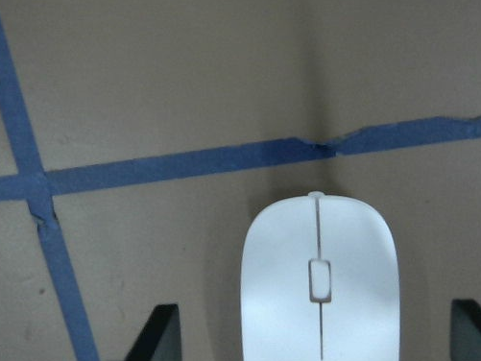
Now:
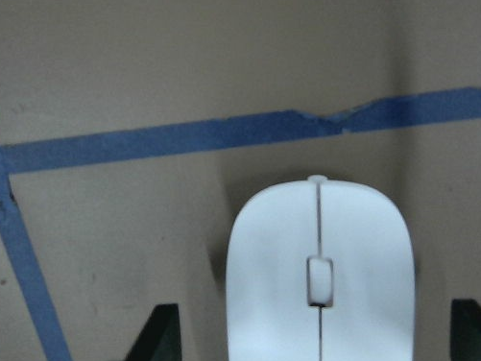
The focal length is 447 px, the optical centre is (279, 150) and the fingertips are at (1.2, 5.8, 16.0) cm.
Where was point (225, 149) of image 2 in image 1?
[238, 171]
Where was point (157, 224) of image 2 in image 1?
[180, 236]
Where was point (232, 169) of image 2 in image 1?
[245, 188]
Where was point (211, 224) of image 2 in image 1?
[226, 235]
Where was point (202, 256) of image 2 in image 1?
[218, 263]
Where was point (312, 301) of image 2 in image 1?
[313, 297]
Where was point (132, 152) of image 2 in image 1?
[160, 174]
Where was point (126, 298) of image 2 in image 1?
[150, 302]
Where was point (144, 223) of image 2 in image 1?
[168, 235]
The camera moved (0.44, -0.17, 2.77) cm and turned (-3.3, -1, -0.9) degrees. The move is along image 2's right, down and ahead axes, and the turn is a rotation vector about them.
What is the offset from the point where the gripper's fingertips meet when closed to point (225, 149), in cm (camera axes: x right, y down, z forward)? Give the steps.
Same point in image 1: (238, 171)
Lens distortion: small
Corrected for the turn = (238, 171) rotated by (3.3, 1, 0.9) degrees = (246, 145)
Parallax in x = 246 - 225 = 21 px
Pixels from centre = 246 - 279 = -33 px
Depth = (focal length * move right - pixels from centre * move ahead) / parallax = (447 * 0.44 - (-33) * 2.77) / 21 = (196.68 - (-91.41)) / 21 = 288.09 / 21 = 13.7 cm
Right of the camera = (x - centre x) * depth / focal length = (225 - 279) * 13.7 / 447 = -1.7 cm
Down from the camera = (y - centre y) * depth / focal length = (149 - 150) * 13.7 / 447 = 0.0 cm
Offset = (right, down, depth) - fingertips = (-1.7, 0.0, 13.7) - (1.2, 5.8, 16.0) = (-2.9, -5.8, -2.3) cm
Between the fingers? no
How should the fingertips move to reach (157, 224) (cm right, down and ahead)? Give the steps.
Same point in image 1: (180, 236)
Lens distortion: small
Corrected for the turn = (180, 236) rotated by (3.3, 1, 0.9) degrees = (188, 208)
Parallax in x = 188 - 157 = 31 px
Pixels from centre = 188 - 279 = -91 px
Depth = (focal length * move right - pixels from centre * move ahead) / parallax = (447 * 0.44 - (-91) * 2.77) / 31 = (196.68 - (-252.07)) / 31 = 448.75 / 31 = 14.5 cm
Right of the camera = (x - centre x) * depth / focal length = (157 - 279) * 14.5 / 447 = -4.0 cm
Down from the camera = (y - centre y) * depth / focal length = (224 - 150) * 14.5 / 447 = 2.4 cm
Offset = (right, down, depth) - fingertips = (-4.0, 2.4, 14.5) - (1.2, 5.8, 16.0) = (-5.2, -3.4, -1.5) cm
Between the fingers? no
